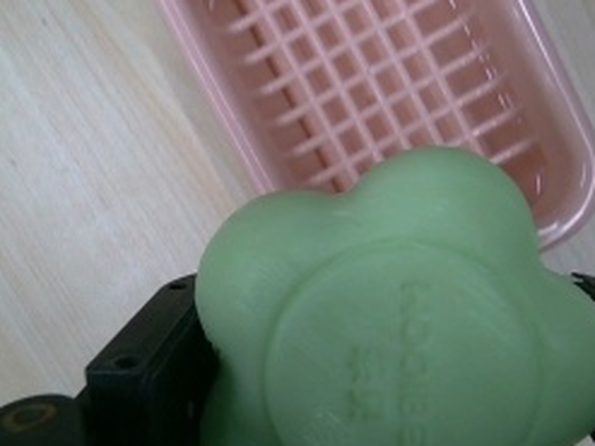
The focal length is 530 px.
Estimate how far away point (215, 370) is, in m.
0.082
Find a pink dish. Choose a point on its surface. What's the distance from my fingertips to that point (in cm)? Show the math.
Where the fingertips would meet: at (382, 295), depth: about 11.2 cm
Pink dish: at (410, 95), depth: about 15.4 cm
Forward = object depth - fingertip depth = 15.4 - 11.2 = 4.2 cm
Right of the fingertips: about 1.2 cm
Down from the fingertips: about -5.6 cm
Total distance = sqrt(forward^2 + right^2 + down^2) = sqrt(4.2^2 + 1.2^2 + (-5.6)^2) = 7.1 cm
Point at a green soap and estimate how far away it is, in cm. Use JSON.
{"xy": [405, 358], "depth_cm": 6.6}
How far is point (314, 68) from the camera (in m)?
0.153
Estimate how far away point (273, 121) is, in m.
0.148
